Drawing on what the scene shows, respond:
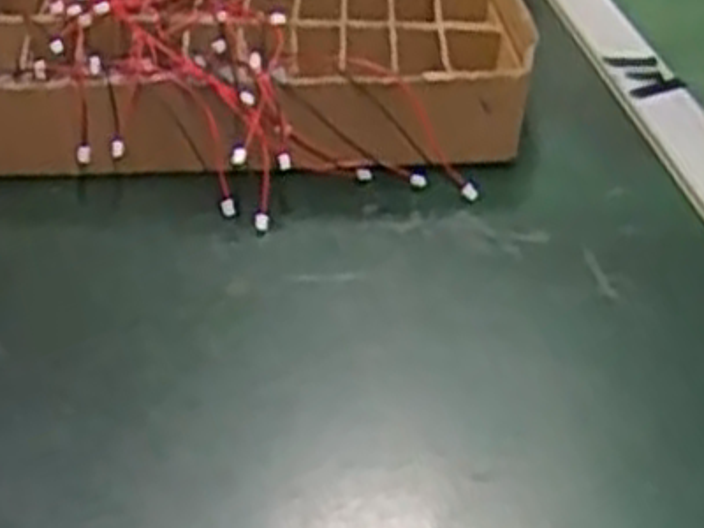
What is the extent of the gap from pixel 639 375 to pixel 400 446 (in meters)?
0.113

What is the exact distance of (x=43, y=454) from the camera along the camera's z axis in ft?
1.636

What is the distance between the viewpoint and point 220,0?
0.697m

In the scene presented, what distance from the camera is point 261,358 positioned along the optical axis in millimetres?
548

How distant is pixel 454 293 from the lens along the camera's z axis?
58.9cm

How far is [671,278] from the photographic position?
1.995 ft

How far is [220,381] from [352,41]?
8.82 inches

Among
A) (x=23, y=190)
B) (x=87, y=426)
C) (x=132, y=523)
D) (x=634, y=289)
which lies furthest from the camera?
(x=23, y=190)

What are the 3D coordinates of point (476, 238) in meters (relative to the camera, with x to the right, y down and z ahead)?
(0.059, -0.012, 0.628)

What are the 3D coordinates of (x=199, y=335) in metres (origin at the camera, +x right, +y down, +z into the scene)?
(-0.066, 0.031, 0.561)

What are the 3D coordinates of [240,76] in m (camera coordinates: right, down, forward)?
(-0.055, -0.093, 0.636)

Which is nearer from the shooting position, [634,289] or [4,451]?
[4,451]

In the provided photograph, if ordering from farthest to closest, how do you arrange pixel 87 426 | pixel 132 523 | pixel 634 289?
pixel 634 289 > pixel 87 426 > pixel 132 523

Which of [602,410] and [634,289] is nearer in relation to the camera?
[602,410]

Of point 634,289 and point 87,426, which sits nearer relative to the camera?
point 87,426

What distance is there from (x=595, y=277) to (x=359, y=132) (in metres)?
0.145

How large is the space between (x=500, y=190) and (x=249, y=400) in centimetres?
20.2

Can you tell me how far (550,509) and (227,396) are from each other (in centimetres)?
13.6

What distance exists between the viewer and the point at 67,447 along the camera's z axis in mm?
503

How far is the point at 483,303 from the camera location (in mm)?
582

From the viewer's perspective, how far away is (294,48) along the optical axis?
26.46 inches

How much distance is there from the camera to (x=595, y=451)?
0.508 metres

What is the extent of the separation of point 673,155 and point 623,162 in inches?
1.39
